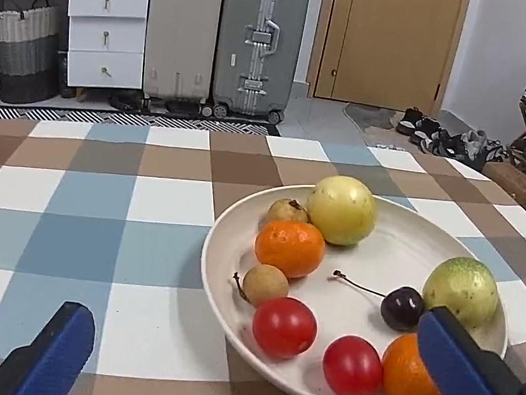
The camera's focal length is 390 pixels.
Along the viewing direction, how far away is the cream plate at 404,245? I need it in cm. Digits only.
28.7
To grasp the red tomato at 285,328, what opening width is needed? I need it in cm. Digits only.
3.0
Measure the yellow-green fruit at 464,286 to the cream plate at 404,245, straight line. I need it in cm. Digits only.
9.5
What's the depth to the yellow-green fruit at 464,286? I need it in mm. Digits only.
193
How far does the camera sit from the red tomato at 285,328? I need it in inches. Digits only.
7.0
